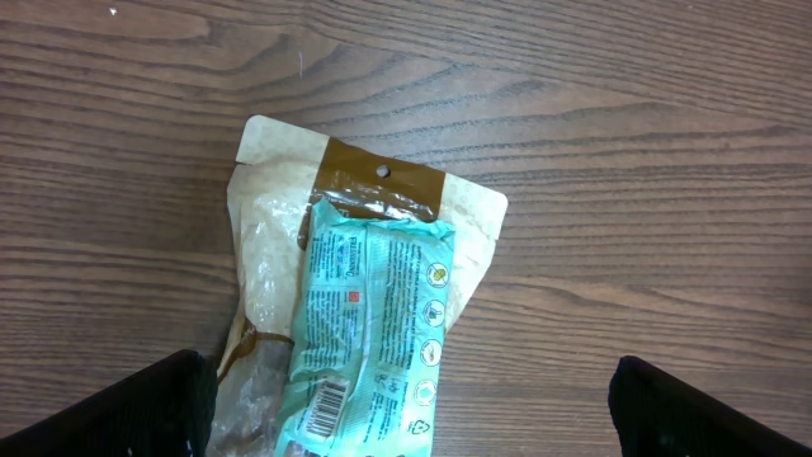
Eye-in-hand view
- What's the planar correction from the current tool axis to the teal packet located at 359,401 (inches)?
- left: 0.9 inches, down: 3.6 inches
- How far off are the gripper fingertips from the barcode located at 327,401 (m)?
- 0.119 metres
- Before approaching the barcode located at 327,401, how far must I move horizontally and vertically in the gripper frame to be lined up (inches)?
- left: 1.5 inches, down: 3.5 inches
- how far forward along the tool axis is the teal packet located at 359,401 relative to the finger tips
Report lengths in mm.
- 72 millimetres
